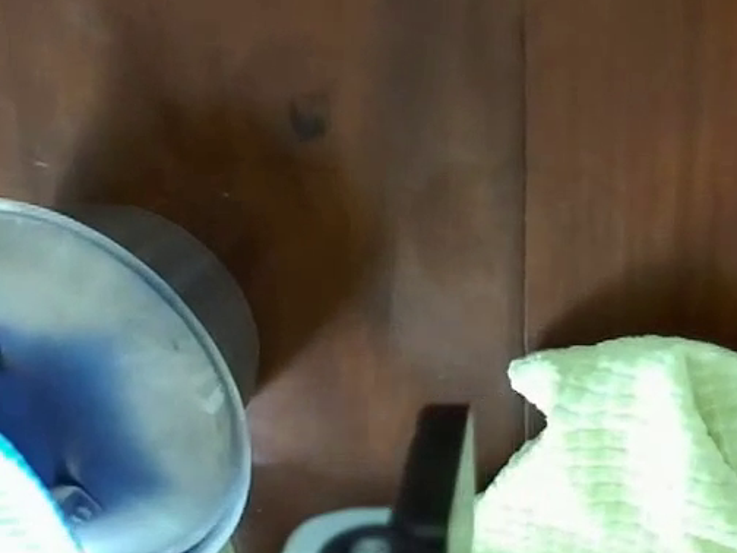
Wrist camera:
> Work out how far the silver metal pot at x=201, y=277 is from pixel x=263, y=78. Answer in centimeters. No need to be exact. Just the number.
9
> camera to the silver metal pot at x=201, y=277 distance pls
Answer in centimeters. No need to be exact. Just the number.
51
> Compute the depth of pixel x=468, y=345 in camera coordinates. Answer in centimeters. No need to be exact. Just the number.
51
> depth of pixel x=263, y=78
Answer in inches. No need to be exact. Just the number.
20
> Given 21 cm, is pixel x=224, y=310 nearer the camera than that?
No
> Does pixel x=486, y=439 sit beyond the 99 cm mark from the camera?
No
